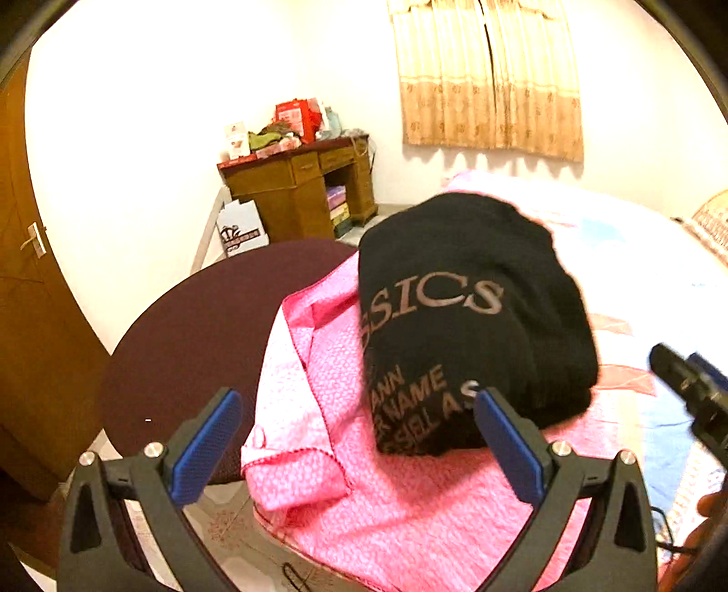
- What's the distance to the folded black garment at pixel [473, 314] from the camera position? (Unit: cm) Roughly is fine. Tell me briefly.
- I'd estimate 16 centimeters.
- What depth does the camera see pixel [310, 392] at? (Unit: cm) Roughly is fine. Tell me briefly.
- Somewhere near 26 centimeters.
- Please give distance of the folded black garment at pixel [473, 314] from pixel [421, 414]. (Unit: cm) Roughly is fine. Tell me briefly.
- Just about 7 centimeters.
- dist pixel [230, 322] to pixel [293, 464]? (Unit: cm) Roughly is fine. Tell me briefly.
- roughly 27 centimeters
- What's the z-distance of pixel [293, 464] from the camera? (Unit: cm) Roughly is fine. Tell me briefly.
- About 20 centimeters.
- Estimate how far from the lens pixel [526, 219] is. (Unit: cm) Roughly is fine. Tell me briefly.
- It's 27 centimeters away.
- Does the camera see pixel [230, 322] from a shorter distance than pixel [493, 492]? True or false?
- false
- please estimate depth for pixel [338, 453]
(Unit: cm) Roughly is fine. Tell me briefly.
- Depth: 24 centimeters.
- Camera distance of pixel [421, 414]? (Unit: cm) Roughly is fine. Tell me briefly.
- About 17 centimeters from the camera.
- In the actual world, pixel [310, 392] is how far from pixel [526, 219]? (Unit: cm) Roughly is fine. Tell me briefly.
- 31 centimeters or so.
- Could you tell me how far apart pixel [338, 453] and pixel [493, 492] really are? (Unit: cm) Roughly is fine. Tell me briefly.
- My estimate is 15 centimeters.
